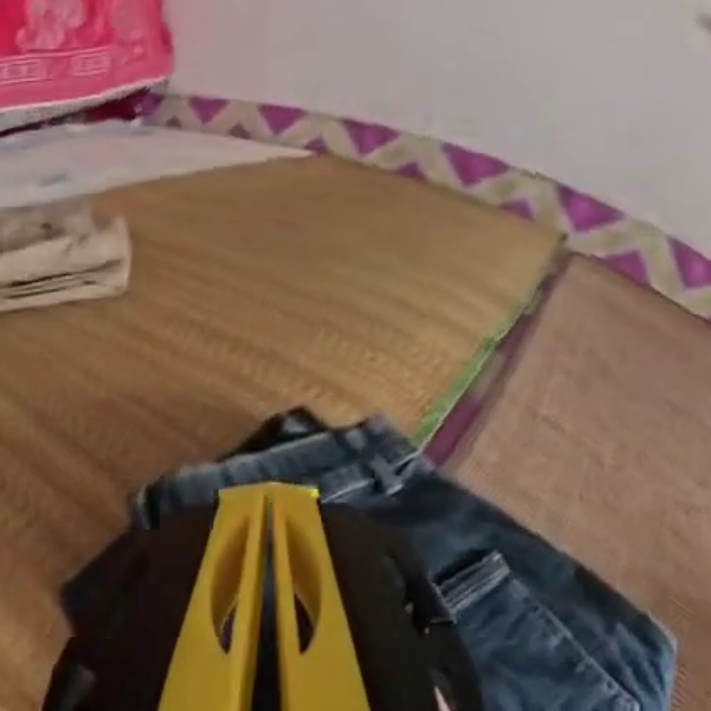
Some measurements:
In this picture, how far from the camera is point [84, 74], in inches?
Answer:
61.9 in.
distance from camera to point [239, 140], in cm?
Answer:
169.6 cm.
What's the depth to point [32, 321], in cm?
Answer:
46.8 cm.
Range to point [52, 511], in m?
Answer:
0.275 m.
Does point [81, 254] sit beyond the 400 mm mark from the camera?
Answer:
Yes.
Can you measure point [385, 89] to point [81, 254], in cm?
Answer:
134.1 cm.
